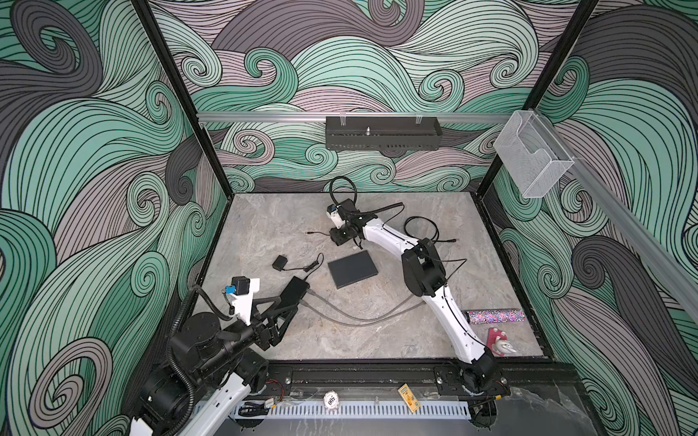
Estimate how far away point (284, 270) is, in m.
0.979
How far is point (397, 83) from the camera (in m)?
0.908
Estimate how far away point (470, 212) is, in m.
1.194
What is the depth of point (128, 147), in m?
0.703
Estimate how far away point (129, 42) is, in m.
0.706
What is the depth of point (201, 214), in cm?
105.3
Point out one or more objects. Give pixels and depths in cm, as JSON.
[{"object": "upper grey ethernet cable", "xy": [312, 293], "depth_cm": 92.2}, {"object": "black base rail", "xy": [368, 378], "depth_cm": 76.4}, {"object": "red yellow wire bundle", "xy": [271, 380], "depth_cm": 73.8}, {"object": "yellow tag", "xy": [409, 398], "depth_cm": 71.1}]
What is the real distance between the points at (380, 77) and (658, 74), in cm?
66.6
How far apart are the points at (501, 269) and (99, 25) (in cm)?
138.9
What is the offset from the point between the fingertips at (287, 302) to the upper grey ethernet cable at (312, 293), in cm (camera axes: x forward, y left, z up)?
30.9, -2.2, -7.1
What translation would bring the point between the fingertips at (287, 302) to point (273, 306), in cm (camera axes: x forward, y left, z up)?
1.2, 3.5, -1.2
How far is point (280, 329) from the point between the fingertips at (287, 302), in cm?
7.0
